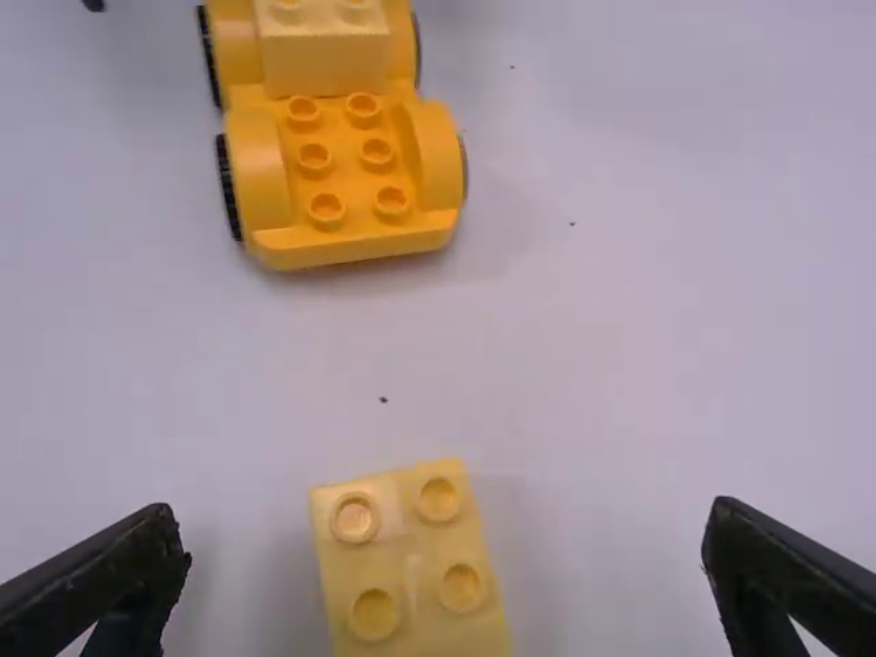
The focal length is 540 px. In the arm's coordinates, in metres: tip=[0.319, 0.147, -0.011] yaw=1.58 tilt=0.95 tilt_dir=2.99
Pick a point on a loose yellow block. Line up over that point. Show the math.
Loose yellow block: at (412, 561)
Going straight down, the gripper lands at: (434, 537)
Gap right in the image ≈ -0.004 m
Gap up in the image ≈ -0.004 m
Image right, in the arm's axes = (cos(yaw), sin(yaw)) = (cos(1.58), sin(1.58)) = (-0.009, 1.000)
Image up, in the arm's axes = (-sin(yaw), cos(yaw)) = (-1.000, -0.009)
Move = gap right × image right + gap up × image up = -0.004 × (-0.009, 1.000) + (-0.004) × (-1.000, -0.009) = (0.004, -0.004) m
New position = tip + move = (0.319, 0.147) + (0.004, -0.004) = (0.323, 0.143) m
Length of the move = √(0.004² + (-0.004)²) = 0.006 m
Lined up already (within 0.02 m)? 0.006 < 0.02, so yes
